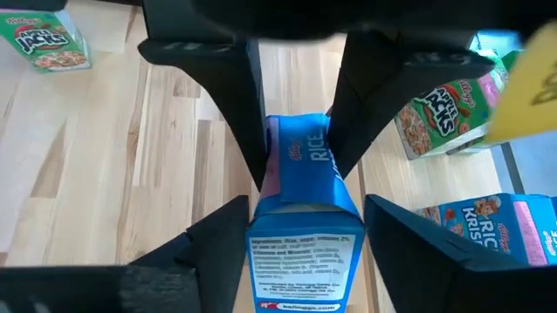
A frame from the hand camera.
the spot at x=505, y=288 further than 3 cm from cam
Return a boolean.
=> True
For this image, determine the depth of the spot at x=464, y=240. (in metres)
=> It's 0.067 m away.
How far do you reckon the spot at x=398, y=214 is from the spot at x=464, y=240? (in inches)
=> Estimated: 0.8 in.
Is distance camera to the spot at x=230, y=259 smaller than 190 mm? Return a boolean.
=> True
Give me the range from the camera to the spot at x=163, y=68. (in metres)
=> Depth: 0.490 m.
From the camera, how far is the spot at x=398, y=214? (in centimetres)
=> Depth: 8.6 cm.
